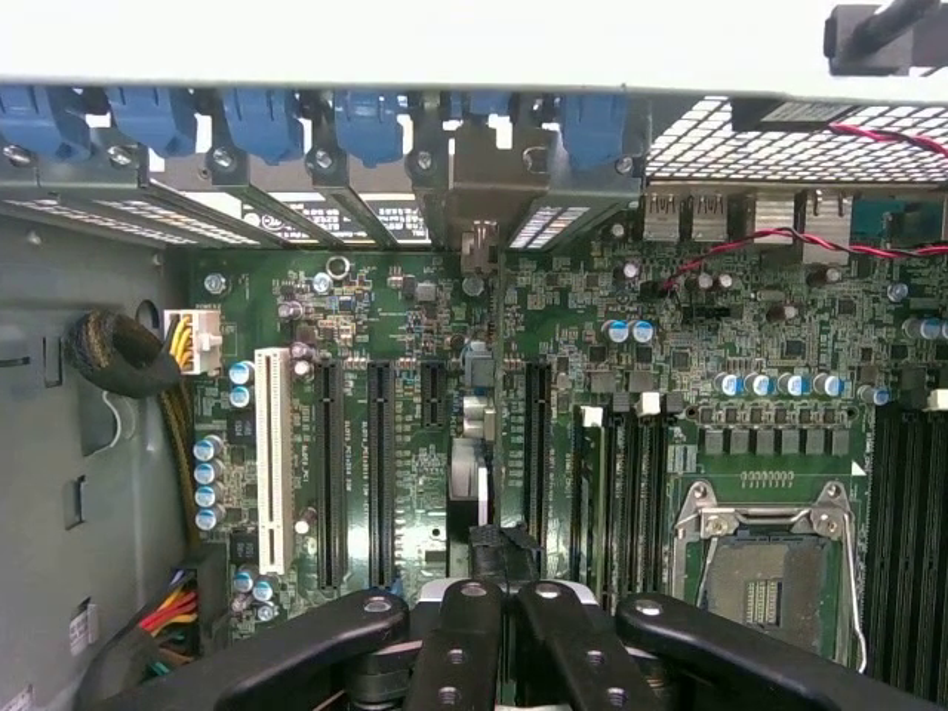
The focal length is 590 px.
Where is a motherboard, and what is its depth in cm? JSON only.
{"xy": [673, 433], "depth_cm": 23.4}
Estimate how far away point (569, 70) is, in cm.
7.8
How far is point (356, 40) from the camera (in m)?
0.076
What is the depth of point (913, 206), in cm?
22.4
